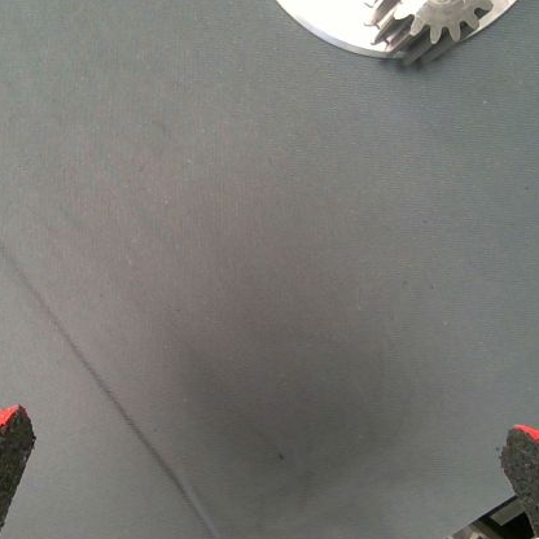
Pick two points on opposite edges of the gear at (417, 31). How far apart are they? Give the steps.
True span ≈ 4.1 cm
Edges: (378, 31), (474, 31)
Span in the image = 474 - 378 = 96 px
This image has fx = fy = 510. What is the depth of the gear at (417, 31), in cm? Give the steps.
Distance = focal length * true span / span in the image = 510 * 4.1 / 96 = 21.8 cm
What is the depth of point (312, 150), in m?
0.217
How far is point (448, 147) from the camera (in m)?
0.220
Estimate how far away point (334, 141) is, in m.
0.217
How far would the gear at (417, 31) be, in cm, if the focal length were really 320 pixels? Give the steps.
Distance = focal length * true span / span in the image = 320 * 4.1 / 96 = 13.7 cm
